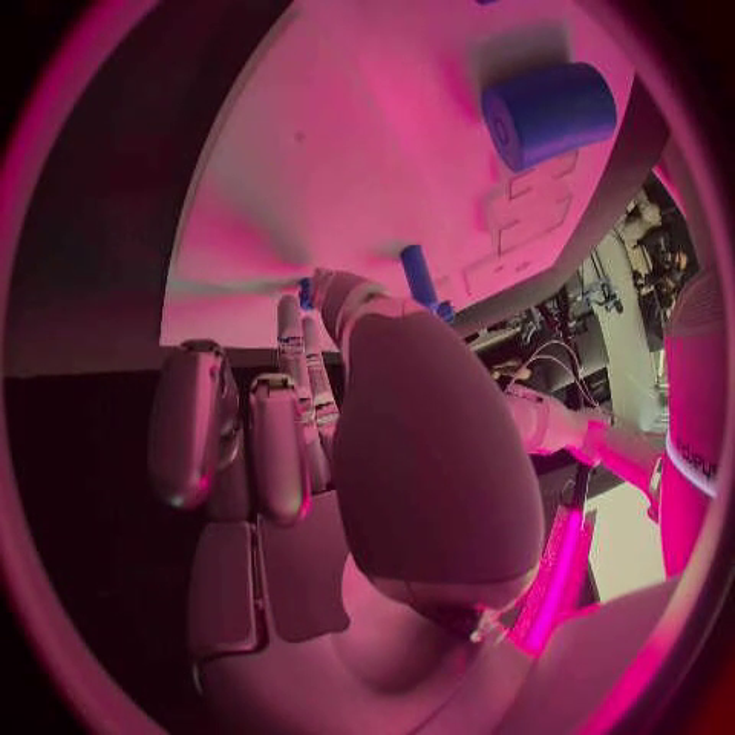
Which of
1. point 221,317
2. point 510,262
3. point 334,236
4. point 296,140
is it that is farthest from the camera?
point 510,262

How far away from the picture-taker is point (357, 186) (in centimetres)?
8.4

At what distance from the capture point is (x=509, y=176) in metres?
0.085

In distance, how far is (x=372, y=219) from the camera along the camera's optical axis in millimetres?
108

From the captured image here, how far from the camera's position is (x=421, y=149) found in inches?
2.95

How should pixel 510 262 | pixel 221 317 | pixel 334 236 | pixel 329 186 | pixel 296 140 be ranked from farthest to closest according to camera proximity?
pixel 510 262
pixel 221 317
pixel 334 236
pixel 329 186
pixel 296 140

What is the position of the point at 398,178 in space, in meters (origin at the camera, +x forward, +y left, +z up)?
(0.087, -0.019, 0.076)

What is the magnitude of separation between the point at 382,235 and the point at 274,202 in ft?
0.225

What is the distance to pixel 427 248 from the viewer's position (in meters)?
0.150

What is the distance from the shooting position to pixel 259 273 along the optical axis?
0.375 ft

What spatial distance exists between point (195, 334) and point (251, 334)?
5.6 centimetres

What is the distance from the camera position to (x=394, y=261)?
0.495ft

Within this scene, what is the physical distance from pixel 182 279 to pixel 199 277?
0.011 m

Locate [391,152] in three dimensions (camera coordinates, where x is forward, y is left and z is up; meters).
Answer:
(0.073, -0.013, 0.078)

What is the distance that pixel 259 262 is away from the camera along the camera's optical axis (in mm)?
106

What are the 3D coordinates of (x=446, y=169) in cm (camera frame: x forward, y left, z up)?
(8.6, -4.6, 8.6)

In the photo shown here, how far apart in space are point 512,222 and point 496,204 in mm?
15

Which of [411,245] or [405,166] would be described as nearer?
[405,166]

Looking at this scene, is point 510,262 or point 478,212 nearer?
point 478,212

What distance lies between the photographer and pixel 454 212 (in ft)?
0.386

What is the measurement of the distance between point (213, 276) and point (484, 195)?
17.8 centimetres

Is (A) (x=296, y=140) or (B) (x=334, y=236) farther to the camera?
(B) (x=334, y=236)

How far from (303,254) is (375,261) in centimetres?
5.5
